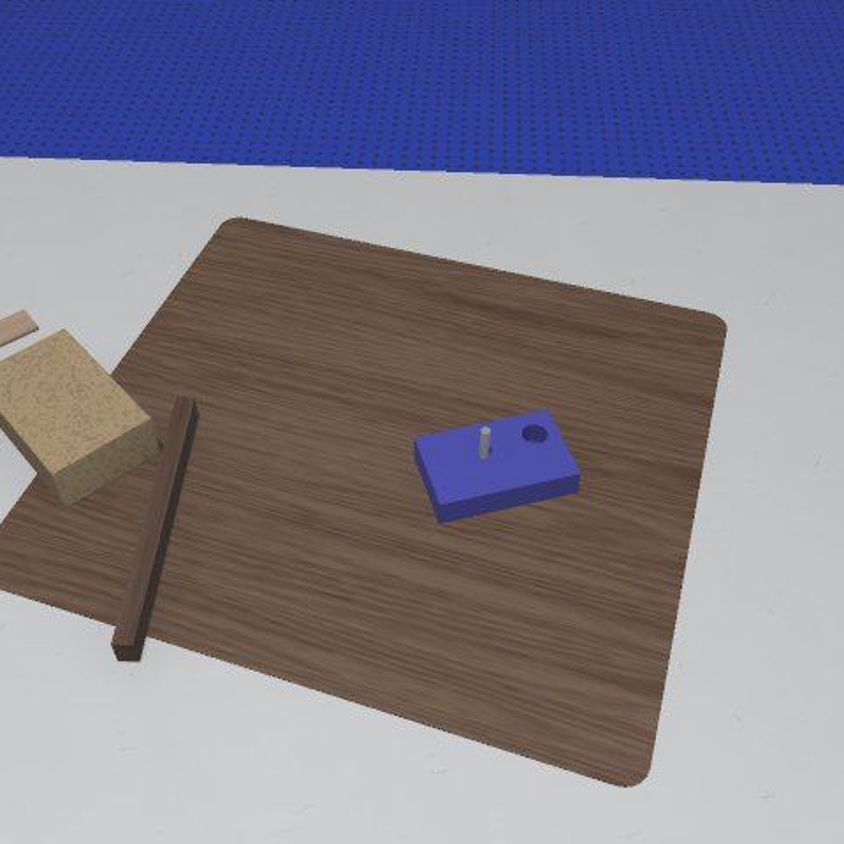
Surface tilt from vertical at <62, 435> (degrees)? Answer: around 90 degrees
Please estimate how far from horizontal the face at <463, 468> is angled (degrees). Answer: around 0 degrees
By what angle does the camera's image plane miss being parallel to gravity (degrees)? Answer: around 48 degrees
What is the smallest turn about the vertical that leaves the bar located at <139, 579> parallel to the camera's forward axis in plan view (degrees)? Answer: around 1 degree
